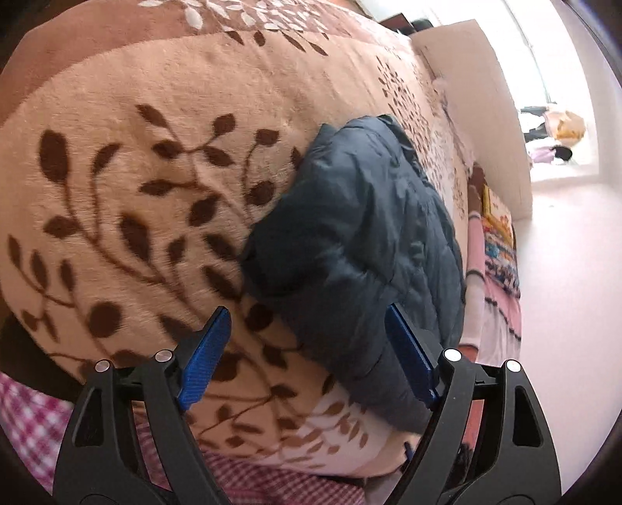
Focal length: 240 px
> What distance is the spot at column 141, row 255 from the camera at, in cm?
That's 10.4 cm.
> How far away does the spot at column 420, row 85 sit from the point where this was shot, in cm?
Roughly 68.8 cm from the viewpoint.
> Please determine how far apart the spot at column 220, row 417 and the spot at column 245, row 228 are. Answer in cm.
13.2 cm or so.
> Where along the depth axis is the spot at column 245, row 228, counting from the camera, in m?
Roughly 0.151 m from the viewpoint.
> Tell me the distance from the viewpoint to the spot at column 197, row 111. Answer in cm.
I'd estimate 12.8 cm.
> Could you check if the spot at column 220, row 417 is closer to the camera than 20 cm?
Yes
